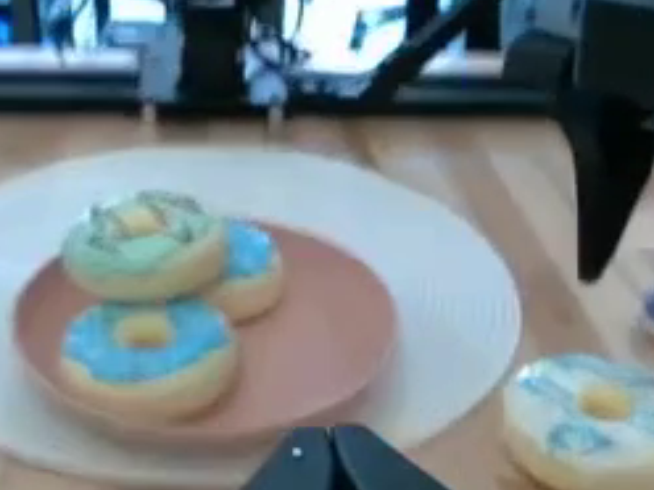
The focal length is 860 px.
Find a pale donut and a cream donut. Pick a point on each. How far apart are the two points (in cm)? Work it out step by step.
Pale donut: at (148, 351), depth ≈ 39.2 cm
Cream donut: at (594, 425), depth ≈ 36.5 cm
Gap in the image plane ≈ 19.6 cm
Depth gap = 39.2 - 36.5 = 2.7 cm
Distance = √(gap in the image plane² + depth gap²) = √(19.6² + 2.7²) = 19.8 cm
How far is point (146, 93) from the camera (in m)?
0.73
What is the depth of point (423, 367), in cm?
44.3
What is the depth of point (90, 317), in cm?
41.3
